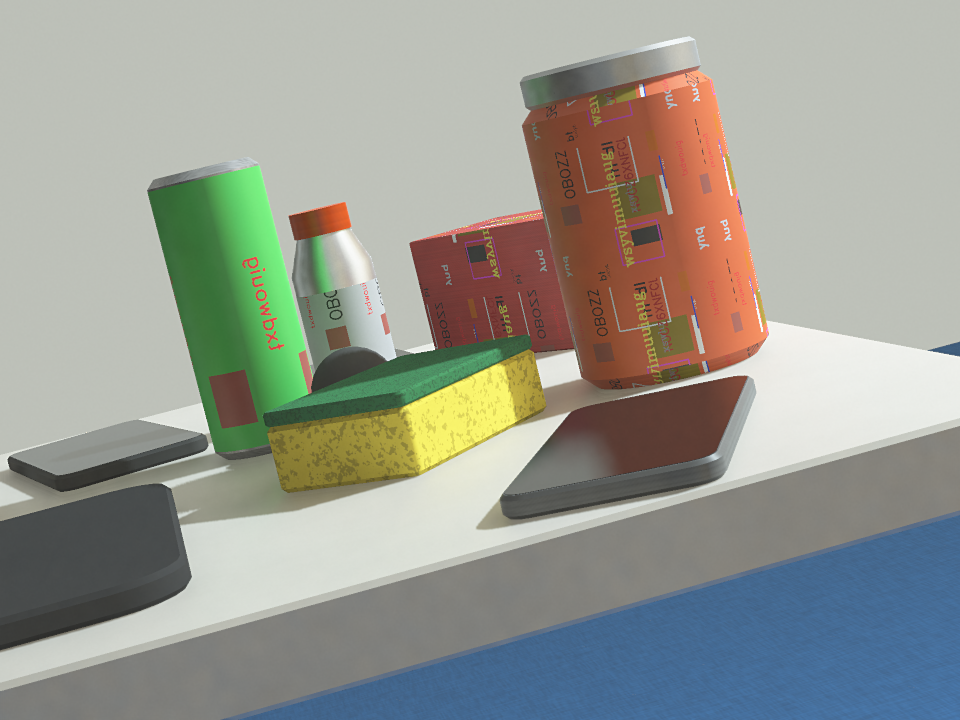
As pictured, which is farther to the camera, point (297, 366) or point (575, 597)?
point (297, 366)

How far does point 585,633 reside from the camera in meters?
3.62

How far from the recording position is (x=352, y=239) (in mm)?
997

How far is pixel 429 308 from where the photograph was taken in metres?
1.09

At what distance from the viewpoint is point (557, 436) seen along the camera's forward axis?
2.341ft

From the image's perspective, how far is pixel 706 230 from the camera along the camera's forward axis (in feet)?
2.70

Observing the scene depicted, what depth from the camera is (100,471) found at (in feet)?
3.10

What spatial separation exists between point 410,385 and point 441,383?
1.8cm

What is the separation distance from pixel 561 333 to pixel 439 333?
0.322 ft

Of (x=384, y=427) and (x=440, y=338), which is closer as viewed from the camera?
(x=384, y=427)

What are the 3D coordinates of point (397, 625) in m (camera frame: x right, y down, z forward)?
(-0.025, 0.080, 0.591)

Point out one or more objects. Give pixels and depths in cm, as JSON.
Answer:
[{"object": "can", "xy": [232, 299], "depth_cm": 89.3}, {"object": "jar", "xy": [643, 216], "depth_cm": 81.7}]

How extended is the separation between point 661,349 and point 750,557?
0.23 metres

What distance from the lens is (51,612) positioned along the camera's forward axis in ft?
2.03

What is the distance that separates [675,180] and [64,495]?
33.1 centimetres

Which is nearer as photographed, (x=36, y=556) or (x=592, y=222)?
(x=36, y=556)

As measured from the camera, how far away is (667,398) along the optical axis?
0.74 meters

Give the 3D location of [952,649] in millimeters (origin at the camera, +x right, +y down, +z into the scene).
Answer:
(726, 445, 3031)
